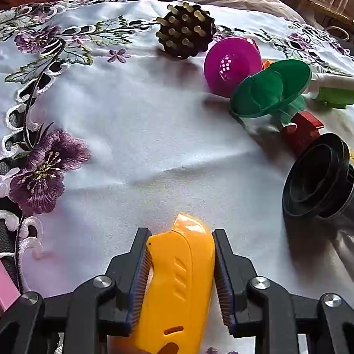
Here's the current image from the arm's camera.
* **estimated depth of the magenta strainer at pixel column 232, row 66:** 0.206m
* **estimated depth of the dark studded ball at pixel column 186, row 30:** 0.213m
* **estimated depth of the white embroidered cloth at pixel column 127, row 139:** 0.164m
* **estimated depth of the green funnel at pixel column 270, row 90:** 0.176m
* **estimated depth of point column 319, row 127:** 0.168m
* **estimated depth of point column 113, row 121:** 0.172m
